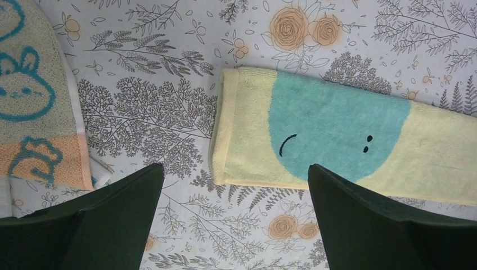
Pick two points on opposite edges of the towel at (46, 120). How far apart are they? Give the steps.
Actual span ≈ 14.0 cm
Edge pixels: (46, 18), (46, 181)
Apparent span = 181 - 18 = 163 px
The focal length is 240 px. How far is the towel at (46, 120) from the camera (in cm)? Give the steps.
Depth = focal length · actual span / apparent span = 240 · 14.0 / 163 = 20.6 cm
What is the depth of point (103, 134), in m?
0.23
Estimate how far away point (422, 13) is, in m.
0.26
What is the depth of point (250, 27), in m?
0.23
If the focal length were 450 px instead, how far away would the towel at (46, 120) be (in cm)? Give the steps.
Depth = focal length · actual span / apparent span = 450 · 14.0 / 163 = 38.7 cm
